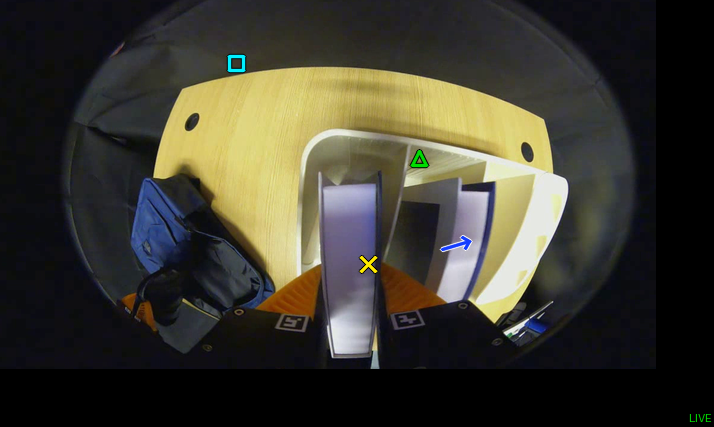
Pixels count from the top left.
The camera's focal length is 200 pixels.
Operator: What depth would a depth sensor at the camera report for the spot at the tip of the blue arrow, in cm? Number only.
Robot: 9.3
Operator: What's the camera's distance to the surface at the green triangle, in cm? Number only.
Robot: 18.6
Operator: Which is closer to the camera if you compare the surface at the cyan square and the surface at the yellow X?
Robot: surface at the yellow X
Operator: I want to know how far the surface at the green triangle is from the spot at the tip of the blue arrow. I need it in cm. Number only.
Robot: 11.8
